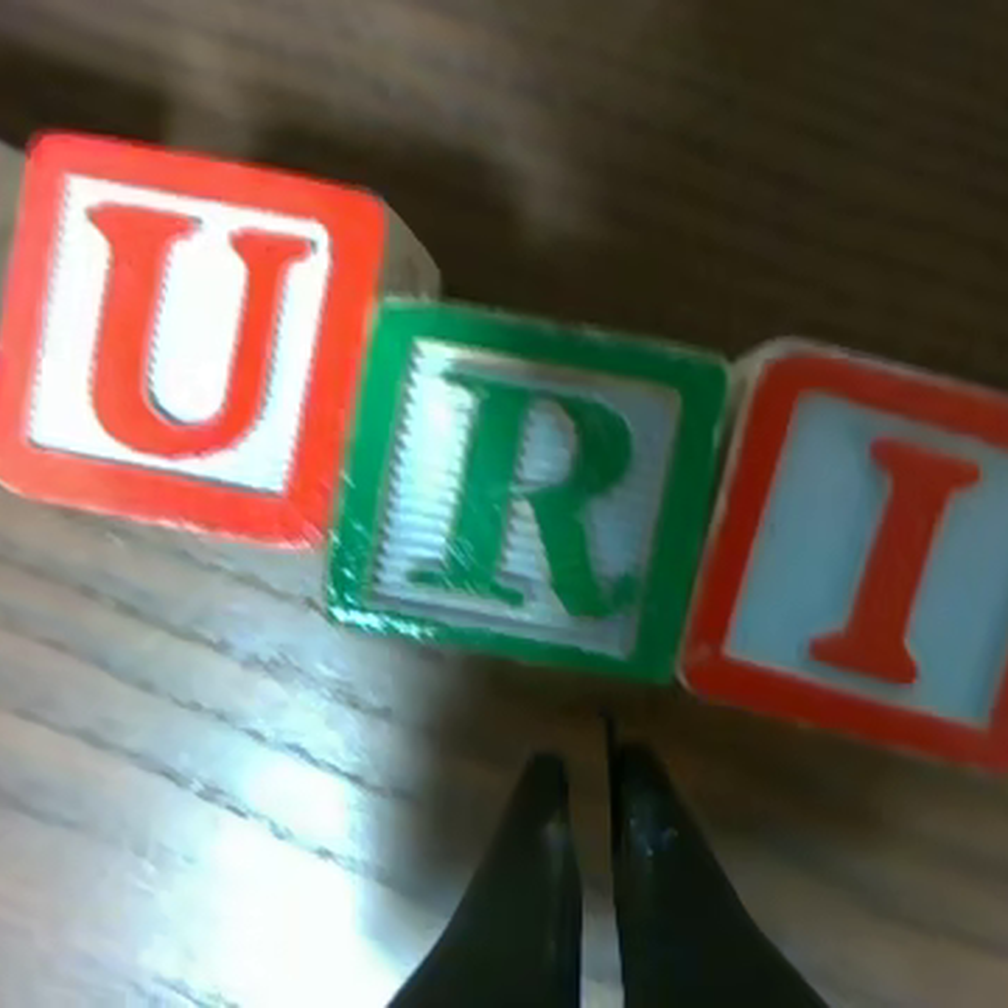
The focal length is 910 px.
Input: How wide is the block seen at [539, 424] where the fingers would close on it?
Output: 2.9 cm
